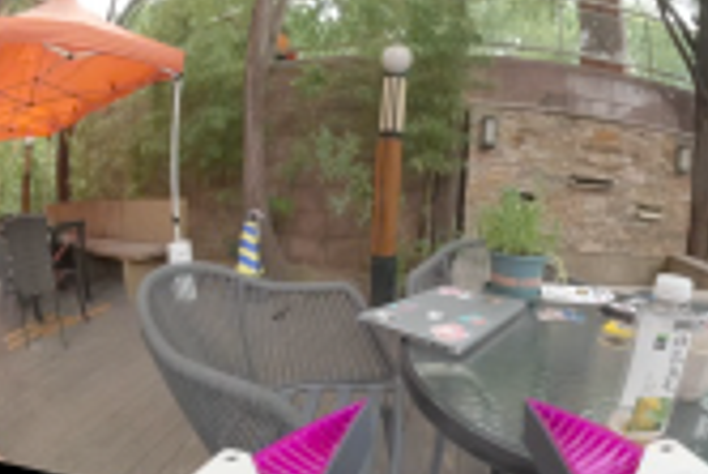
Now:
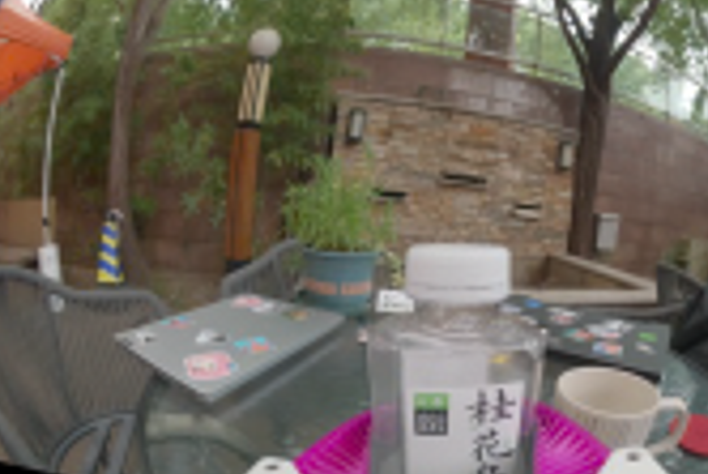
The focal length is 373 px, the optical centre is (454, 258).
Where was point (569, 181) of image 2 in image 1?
[687, 184]
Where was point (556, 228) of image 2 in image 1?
[676, 229]
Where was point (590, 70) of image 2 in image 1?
[699, 72]
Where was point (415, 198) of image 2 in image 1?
[548, 200]
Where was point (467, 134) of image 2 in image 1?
[592, 139]
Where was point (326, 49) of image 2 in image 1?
[455, 61]
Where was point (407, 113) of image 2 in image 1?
[535, 119]
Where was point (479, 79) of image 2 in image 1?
[598, 83]
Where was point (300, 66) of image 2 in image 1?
[431, 77]
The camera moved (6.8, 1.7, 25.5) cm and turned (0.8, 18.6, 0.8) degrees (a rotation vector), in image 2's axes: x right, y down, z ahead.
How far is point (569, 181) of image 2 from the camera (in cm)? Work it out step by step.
Same point in image 1: (687, 184)
Lens distortion: too large to triangulate
Depth by eye ~ 352.0 cm
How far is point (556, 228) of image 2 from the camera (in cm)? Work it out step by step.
Same point in image 1: (676, 229)
Lens distortion: too large to triangulate
Depth by eye ~ 356.2 cm
